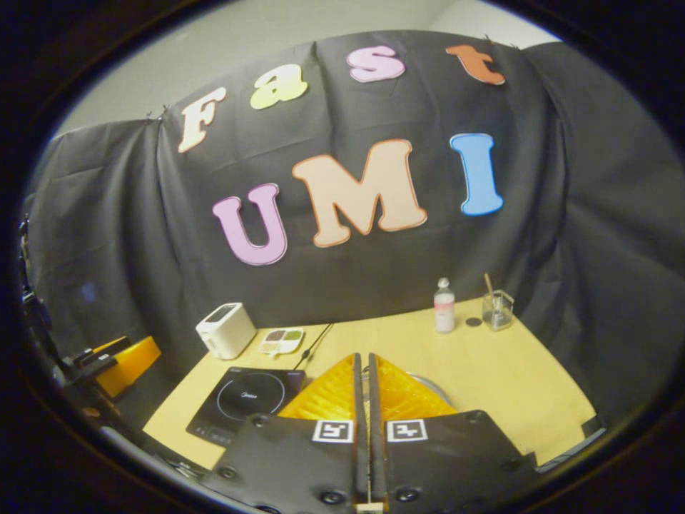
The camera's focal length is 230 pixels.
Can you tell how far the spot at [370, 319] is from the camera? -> 81.2 cm.
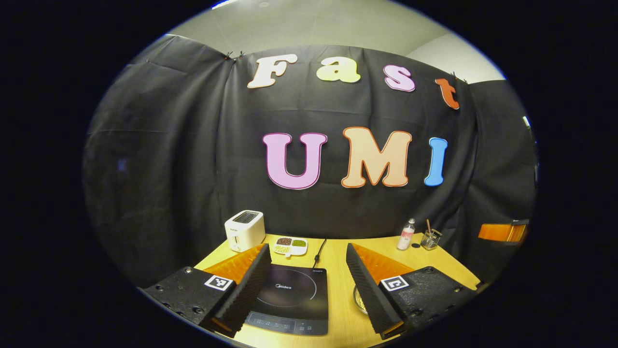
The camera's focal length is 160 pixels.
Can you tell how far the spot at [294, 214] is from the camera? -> 74.6 cm.
